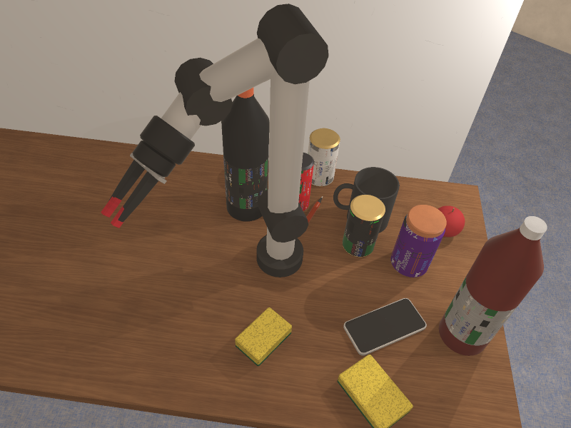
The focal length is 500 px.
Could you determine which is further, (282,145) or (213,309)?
(213,309)

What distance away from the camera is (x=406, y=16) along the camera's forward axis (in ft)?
3.643

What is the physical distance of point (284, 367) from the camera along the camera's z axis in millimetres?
851

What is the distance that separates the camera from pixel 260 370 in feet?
2.774

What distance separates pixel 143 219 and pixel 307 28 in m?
0.602

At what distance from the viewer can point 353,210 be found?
932 mm

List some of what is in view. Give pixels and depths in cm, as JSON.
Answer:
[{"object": "bottle", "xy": [494, 287], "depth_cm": 73.2}, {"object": "phone", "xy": [384, 326], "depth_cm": 90.3}, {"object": "sponge", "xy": [263, 336], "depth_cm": 85.7}, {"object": "can", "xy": [323, 155], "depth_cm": 106.0}]

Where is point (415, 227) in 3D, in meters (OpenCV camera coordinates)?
(0.231, 0.023, 0.888)

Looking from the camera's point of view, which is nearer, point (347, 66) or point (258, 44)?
point (258, 44)

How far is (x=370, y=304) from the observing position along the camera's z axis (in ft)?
3.084

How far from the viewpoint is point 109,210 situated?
76.1cm

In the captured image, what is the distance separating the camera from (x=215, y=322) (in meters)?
0.900

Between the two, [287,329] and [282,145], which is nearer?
[282,145]

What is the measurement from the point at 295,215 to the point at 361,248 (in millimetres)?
203

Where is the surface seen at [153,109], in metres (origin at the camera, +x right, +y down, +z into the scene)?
(-0.369, -0.293, 1.399)

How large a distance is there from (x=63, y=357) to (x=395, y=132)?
3.170 feet

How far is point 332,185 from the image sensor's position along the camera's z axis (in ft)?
3.748

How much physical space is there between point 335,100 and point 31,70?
823 millimetres
